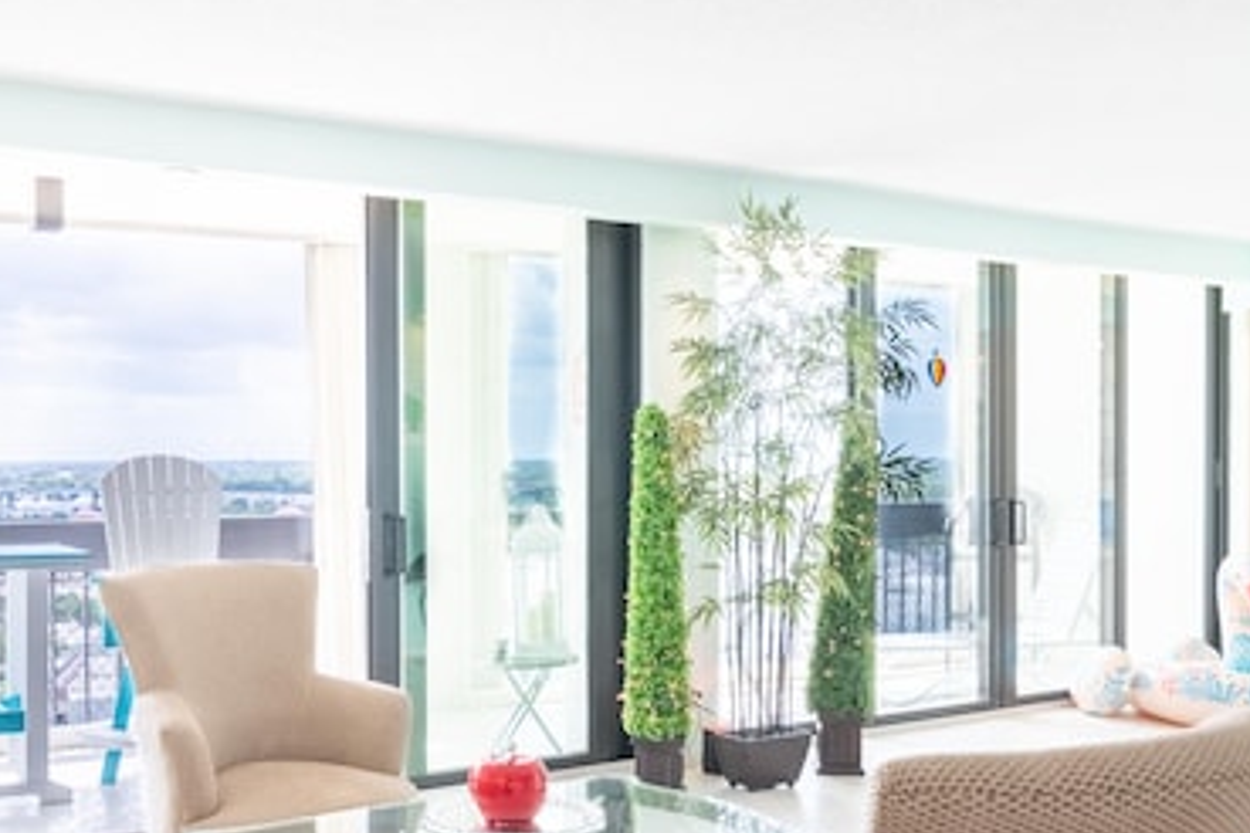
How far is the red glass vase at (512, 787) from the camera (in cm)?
356.4
